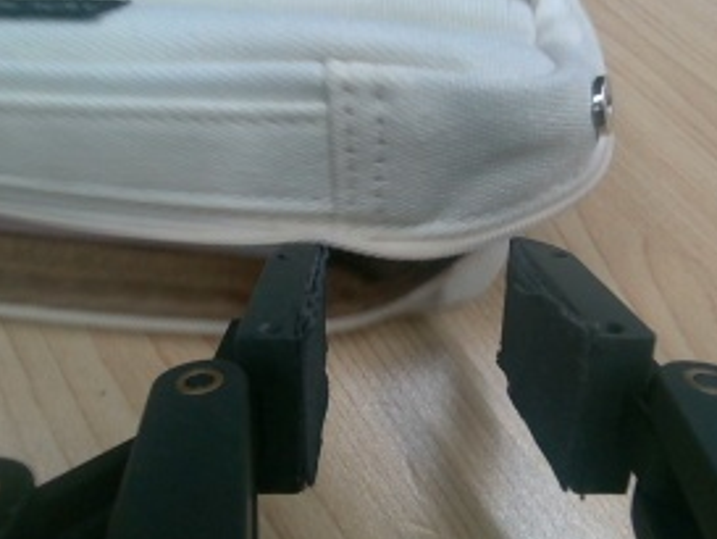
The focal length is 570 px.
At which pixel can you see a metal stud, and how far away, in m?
(597, 103), 0.098 m

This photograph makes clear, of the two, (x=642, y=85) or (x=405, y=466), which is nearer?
(x=405, y=466)

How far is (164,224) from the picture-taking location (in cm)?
9.1

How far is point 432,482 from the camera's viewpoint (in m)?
0.120

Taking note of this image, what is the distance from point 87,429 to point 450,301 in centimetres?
8.6

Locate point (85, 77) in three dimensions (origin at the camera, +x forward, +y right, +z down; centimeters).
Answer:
(9.6, -4.6, -3.2)

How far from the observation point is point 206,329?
0.133 m

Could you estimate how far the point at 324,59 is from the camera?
0.094 meters

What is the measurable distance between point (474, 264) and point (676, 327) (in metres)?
0.050

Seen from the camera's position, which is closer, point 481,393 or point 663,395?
point 663,395

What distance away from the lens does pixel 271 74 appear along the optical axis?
9.4 cm

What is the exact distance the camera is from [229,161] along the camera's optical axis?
0.088 metres

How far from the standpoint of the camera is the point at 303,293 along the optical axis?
0.262 ft

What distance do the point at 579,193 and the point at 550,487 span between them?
6.4 cm

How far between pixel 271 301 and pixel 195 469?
0.027 m

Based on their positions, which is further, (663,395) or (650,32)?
(650,32)

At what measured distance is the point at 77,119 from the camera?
0.322 ft

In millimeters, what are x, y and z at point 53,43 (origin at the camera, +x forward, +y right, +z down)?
(96, -52, -38)
